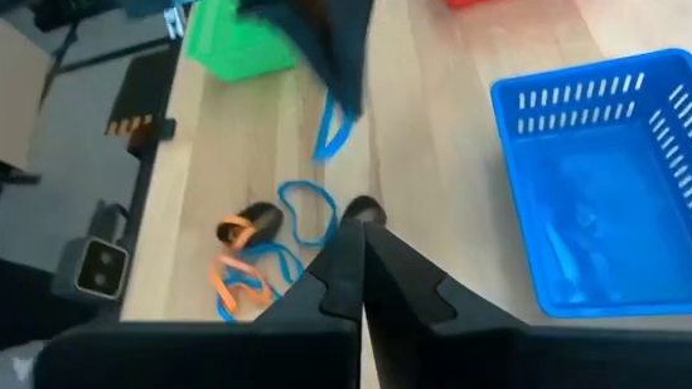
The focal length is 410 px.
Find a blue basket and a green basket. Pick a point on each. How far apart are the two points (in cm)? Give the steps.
Blue basket: pixel (615, 137), depth: about 28.5 cm
Green basket: pixel (240, 48), depth: about 39.3 cm
Offset in the image plane: about 30.1 cm
Depth offset = 39.3 - 28.5 = 10.8 cm
Straight-line distance = sqrt(offset in the image plane^2 + depth offset^2) = sqrt(30.1^2 + 10.8^2) = 32.0 cm
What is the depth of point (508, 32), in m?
0.363
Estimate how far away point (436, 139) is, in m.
0.333
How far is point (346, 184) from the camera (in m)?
0.339
